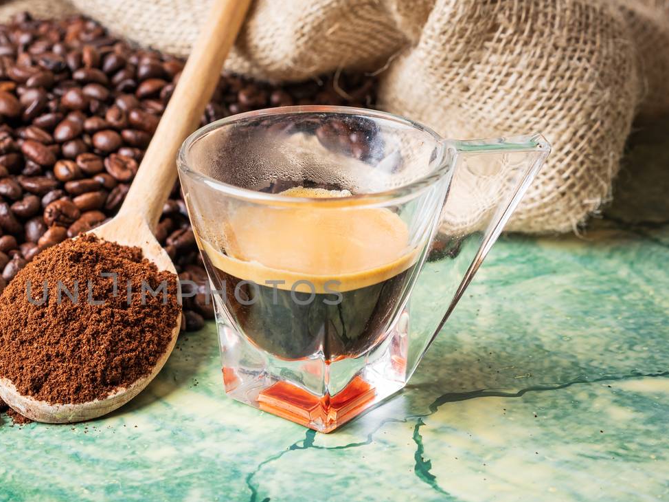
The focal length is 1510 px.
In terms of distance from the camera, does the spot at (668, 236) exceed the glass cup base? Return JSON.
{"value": true}
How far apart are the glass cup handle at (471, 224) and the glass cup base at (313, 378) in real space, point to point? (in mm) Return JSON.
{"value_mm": 48}
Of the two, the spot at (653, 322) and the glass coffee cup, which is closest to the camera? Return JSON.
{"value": "glass coffee cup"}
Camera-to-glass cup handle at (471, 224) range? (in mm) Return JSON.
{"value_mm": 330}
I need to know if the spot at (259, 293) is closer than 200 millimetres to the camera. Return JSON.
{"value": false}
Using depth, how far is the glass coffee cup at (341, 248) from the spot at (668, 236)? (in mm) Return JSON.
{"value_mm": 141}
